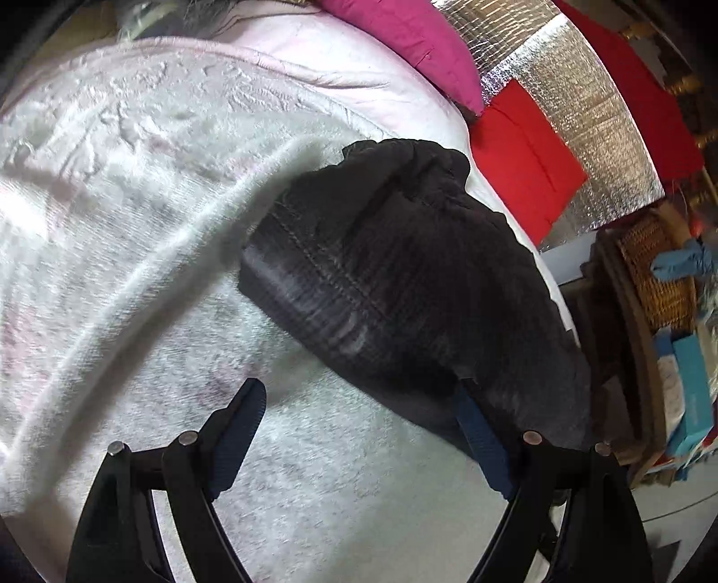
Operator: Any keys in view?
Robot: no
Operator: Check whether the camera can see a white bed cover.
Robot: yes
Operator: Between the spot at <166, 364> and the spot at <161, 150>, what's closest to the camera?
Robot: the spot at <166, 364>
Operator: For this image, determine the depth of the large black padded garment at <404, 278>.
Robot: about 12.8 cm
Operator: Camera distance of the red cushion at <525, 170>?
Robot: about 58.7 cm
